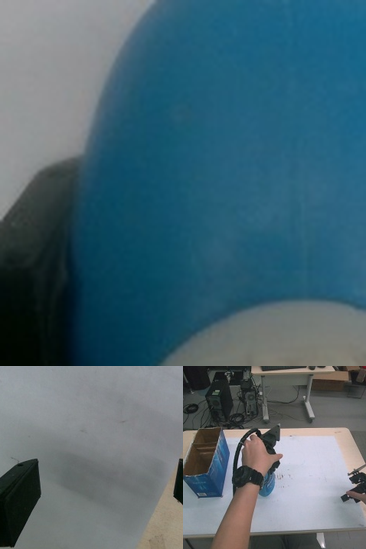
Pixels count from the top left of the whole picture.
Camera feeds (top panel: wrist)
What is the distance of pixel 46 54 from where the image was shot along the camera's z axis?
26.5cm

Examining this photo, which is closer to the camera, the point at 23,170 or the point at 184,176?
the point at 184,176

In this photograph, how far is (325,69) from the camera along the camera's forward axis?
82 mm

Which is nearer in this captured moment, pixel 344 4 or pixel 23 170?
pixel 344 4

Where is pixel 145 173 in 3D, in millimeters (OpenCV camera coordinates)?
(-5, -1, 80)

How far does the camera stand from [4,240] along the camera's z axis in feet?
0.261

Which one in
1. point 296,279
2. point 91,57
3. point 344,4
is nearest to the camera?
point 296,279

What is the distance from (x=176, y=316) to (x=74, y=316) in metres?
0.017

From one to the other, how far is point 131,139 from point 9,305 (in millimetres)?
26

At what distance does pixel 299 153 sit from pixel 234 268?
1.7cm

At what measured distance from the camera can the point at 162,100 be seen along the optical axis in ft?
0.274

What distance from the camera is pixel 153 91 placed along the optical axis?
8.5 centimetres

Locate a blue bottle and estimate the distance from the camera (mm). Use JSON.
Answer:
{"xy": [288, 186], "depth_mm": 74}

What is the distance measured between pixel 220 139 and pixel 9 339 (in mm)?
36

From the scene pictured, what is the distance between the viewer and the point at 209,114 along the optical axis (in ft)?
0.261

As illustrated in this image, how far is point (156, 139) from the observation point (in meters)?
0.081

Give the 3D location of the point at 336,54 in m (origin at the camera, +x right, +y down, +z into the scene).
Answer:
(0.021, -0.018, 0.084)

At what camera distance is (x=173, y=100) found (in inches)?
3.25
